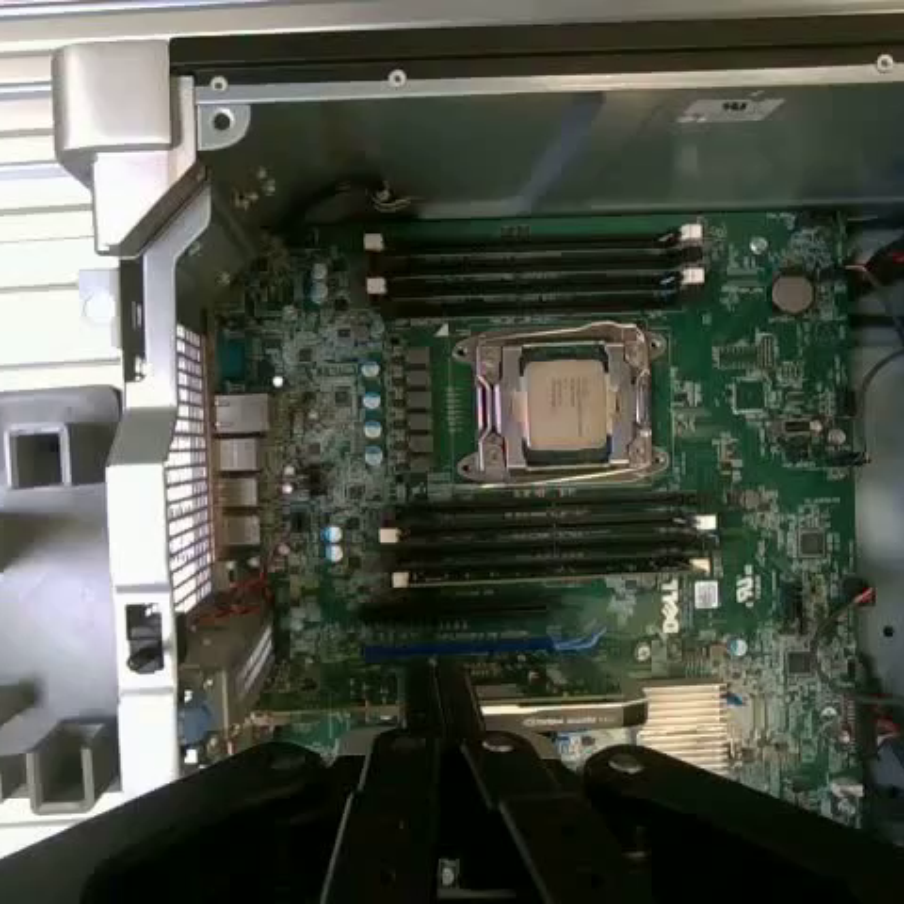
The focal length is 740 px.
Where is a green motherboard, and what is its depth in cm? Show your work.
Position in the image: (588, 645)
Edges: (258, 517), (854, 517)
Size in the image = 854 - 258 = 596 px
Physical size ~ 28.7 cm
Distance from the camera = focal length * physical size / size in the image = 740 * 28.7 / 596 = 35.6 cm
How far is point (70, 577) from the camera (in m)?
0.372
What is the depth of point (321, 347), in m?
0.357
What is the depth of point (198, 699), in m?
0.245
